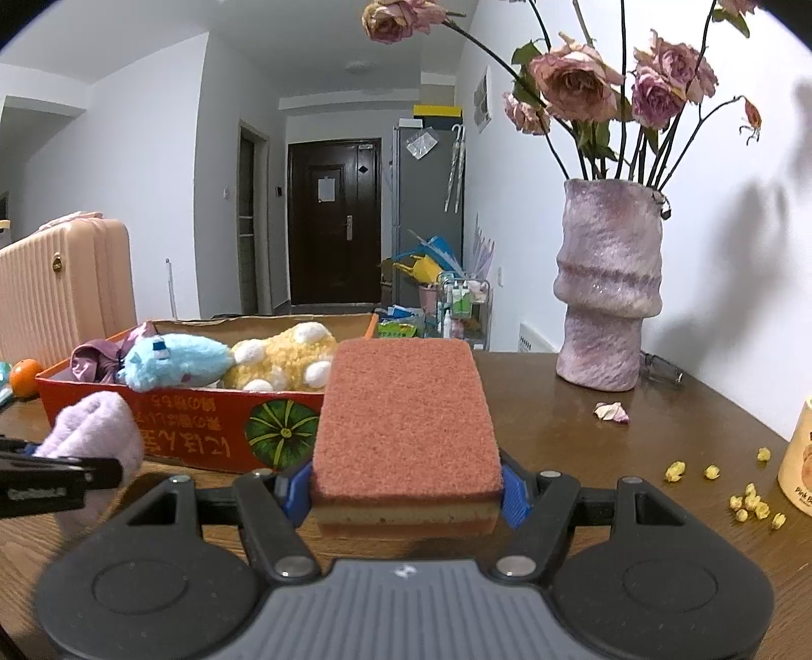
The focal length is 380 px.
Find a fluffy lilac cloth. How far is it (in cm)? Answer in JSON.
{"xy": [97, 427], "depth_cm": 16.9}
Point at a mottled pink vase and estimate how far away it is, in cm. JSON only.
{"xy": [610, 262], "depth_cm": 34.5}
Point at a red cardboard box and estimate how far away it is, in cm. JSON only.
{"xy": [209, 429], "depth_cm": 23.8}
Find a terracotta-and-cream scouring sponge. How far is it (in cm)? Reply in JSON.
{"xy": [407, 455], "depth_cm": 12.3}
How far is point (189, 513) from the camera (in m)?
0.07
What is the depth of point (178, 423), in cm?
23.7
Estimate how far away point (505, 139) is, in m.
1.47
